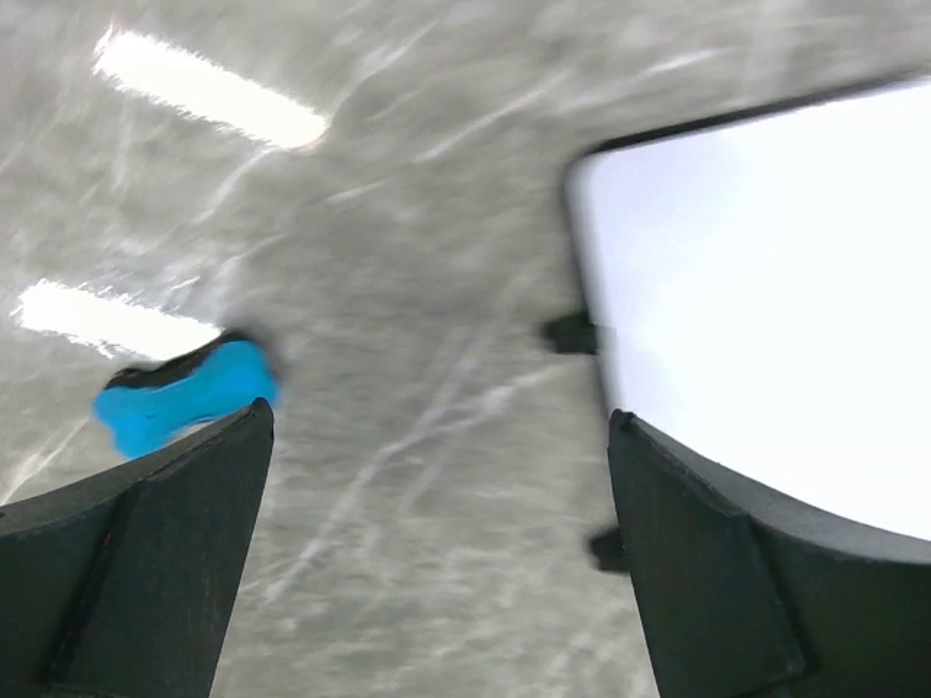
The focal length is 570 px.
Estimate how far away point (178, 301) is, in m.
0.255
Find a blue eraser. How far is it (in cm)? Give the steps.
Pixel: (147, 406)
Endpoints: (105, 423), (266, 360)
Size in the image = √((266 - 105)² + (423 - 360)²) = 173 px
Actual size ≈ 7.2 cm
Depth = focal length · actual size / size in the image = 570 · 7.2 / 173 = 23.7 cm
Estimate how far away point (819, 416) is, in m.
0.270
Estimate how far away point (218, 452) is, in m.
0.116
